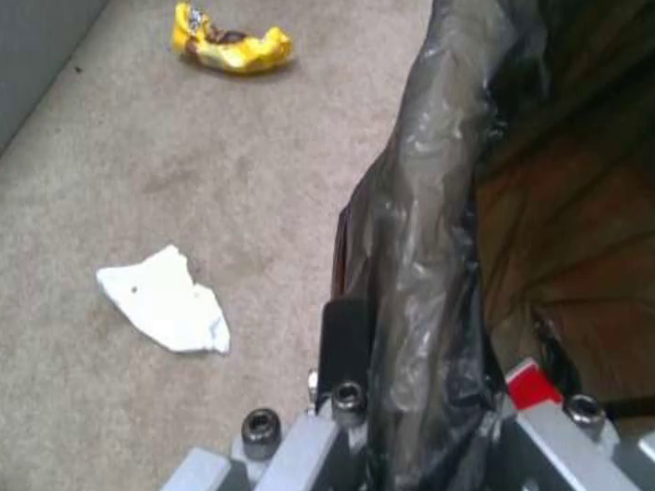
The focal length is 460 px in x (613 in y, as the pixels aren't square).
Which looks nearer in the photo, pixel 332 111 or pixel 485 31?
pixel 485 31

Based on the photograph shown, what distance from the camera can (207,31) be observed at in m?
0.680

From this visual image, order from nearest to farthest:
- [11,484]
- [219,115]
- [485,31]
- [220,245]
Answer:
[485,31] < [11,484] < [220,245] < [219,115]

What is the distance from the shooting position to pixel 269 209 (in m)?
0.543

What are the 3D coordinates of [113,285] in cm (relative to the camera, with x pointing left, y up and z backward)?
(20.7, -2.9, -44.5)

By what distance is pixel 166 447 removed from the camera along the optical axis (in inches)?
15.25

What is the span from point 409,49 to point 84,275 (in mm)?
530

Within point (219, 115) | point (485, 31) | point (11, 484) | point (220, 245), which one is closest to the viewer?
point (485, 31)

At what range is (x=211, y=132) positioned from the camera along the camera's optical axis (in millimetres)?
618

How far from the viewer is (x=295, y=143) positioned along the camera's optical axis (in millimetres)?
609

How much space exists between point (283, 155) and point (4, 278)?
320 mm

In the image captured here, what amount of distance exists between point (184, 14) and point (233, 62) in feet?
0.308

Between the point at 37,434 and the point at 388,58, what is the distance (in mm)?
587

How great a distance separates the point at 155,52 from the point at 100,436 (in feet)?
1.582

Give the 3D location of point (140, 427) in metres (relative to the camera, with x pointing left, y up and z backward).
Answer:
(0.163, -0.119, -0.397)

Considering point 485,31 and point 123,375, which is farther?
point 123,375

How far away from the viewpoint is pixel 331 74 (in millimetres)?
694

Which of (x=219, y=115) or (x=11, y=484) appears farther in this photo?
(x=219, y=115)

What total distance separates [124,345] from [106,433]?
0.224 ft

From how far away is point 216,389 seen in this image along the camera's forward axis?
1.373 ft

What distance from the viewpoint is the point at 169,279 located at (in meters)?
0.454

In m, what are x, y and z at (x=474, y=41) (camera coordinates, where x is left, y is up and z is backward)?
(-0.038, 0.039, -0.116)

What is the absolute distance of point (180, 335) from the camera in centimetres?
43.6
